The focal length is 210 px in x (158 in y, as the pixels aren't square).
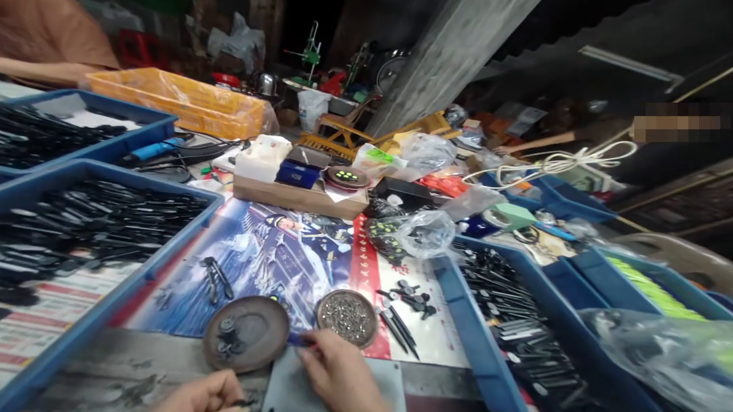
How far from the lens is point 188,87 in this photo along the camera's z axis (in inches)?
31.12

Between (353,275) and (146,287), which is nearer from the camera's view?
(146,287)

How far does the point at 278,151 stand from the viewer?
17.32 inches

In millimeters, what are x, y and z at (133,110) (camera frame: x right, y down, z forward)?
(-689, -380, 507)

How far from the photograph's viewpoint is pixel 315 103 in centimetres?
214.9

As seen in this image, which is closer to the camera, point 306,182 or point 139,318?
point 139,318

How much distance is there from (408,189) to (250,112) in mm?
706

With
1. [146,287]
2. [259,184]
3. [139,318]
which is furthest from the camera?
[259,184]

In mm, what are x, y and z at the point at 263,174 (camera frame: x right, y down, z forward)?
(-228, -93, 431)

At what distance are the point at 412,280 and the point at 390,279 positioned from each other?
0.204ft

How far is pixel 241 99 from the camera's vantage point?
84.4 cm

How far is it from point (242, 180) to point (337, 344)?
0.437 m

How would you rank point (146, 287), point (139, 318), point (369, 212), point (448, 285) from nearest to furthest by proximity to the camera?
point (139, 318) → point (146, 287) → point (448, 285) → point (369, 212)

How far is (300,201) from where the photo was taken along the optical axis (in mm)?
521

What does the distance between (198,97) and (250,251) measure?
104.1 cm

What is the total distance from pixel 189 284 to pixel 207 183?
30.6 cm

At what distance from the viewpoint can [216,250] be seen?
36.0 centimetres

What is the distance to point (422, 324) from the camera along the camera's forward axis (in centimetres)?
43.8

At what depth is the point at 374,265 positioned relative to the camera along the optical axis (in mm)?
506

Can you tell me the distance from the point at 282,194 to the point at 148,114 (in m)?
0.558

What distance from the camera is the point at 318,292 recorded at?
39.2 cm

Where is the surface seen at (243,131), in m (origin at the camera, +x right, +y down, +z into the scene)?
(-0.450, -0.367, 0.707)

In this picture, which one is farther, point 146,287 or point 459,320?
point 459,320
